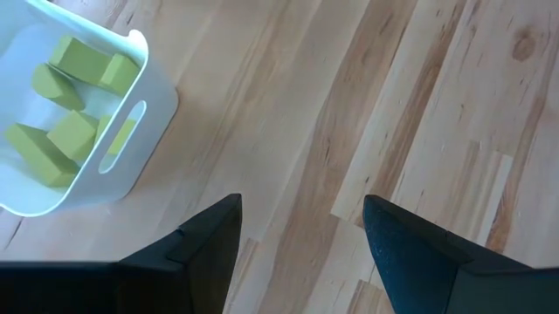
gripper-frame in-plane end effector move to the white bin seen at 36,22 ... 24.7 cm to the left / 8.8 cm up
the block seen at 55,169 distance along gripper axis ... 10.8 cm
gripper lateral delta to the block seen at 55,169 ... 18.9 cm to the left
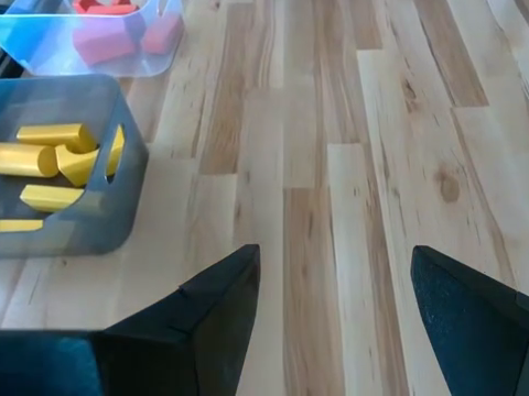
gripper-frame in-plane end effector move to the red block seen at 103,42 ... 23.5 cm to the left / 8.7 cm up
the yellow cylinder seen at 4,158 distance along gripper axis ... 22.4 cm
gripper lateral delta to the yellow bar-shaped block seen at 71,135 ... 23.9 cm to the left
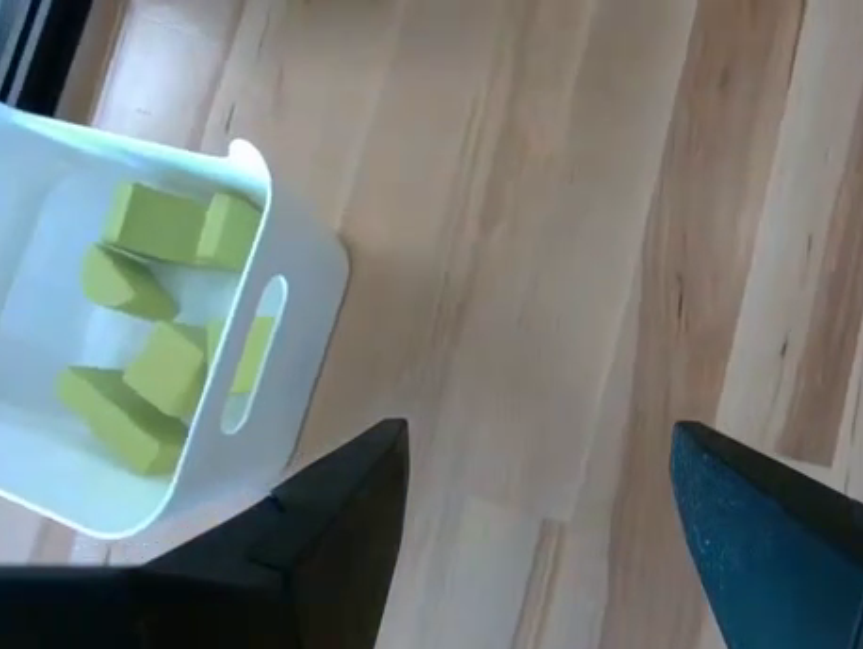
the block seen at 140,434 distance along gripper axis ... 12.3 cm
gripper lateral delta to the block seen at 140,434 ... 15.5 cm to the left
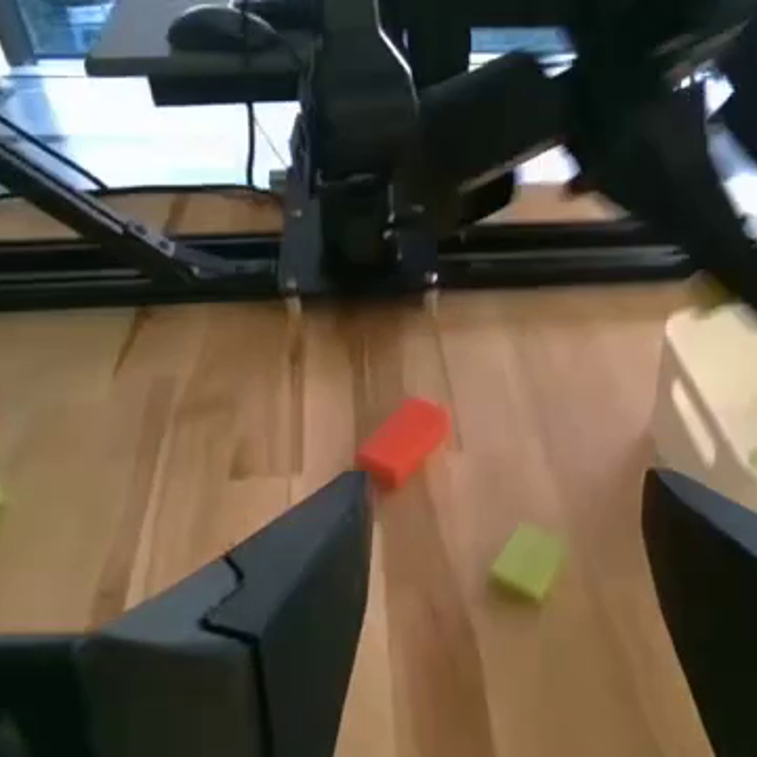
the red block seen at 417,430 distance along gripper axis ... 29.6 cm
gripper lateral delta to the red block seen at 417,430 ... 3.2 cm to the left
